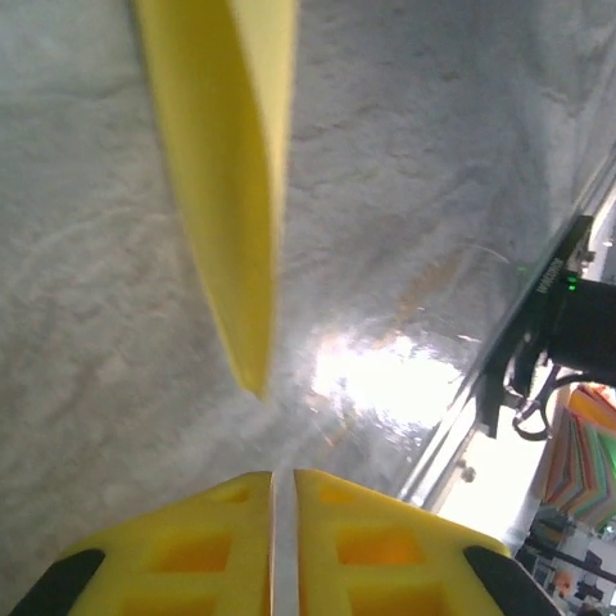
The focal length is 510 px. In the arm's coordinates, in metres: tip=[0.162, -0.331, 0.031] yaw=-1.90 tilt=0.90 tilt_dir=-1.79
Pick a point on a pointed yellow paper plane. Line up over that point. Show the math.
Pointed yellow paper plane: pixel (218, 54)
Spot straight below the gripper: (202, 453)
Error right in the image ≈ -0.004 m
Error up in the image ≈ 0.074 m
Image right, in the arm's axes = (cos(yaw), sin(yaw)) = (cos(-1.90), sin(-1.90)) = (-0.323, -0.946)
Image up, in the arm's axes = (-sin(yaw), cos(yaw)) = (0.946, -0.323)
Move = error right × image right + error up × image up = -0.004 × (-0.323, -0.946) + 0.074 × (0.946, -0.323) = (0.071, -0.020) m
New position = tip + move = (0.162, -0.331) + (0.071, -0.020) = (0.233, -0.351) m
Length of the move = √(0.071² + (-0.020)²) = 0.074 m
Lined up already (within 0.02 m)? 0.074 ≥ 0.02, so no
